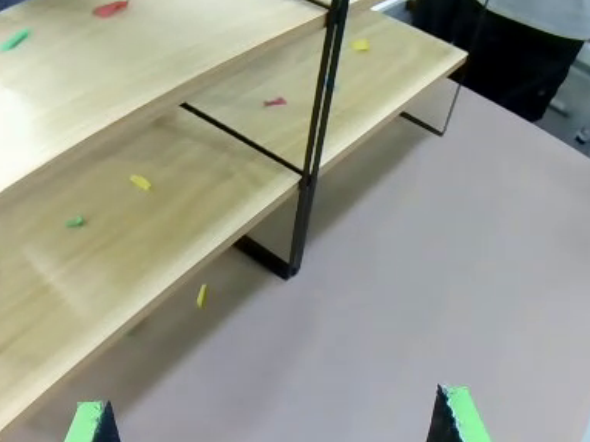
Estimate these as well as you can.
| camera distance the spot at pixel (575, 139) minus the spot at pixel (532, 285) | 1981 mm |
| range to the spot at pixel (464, 100) | 1003 mm |
| the spot at pixel (439, 314) depth | 655 mm |
| depth to the spot at pixel (558, 270) | 736 mm |
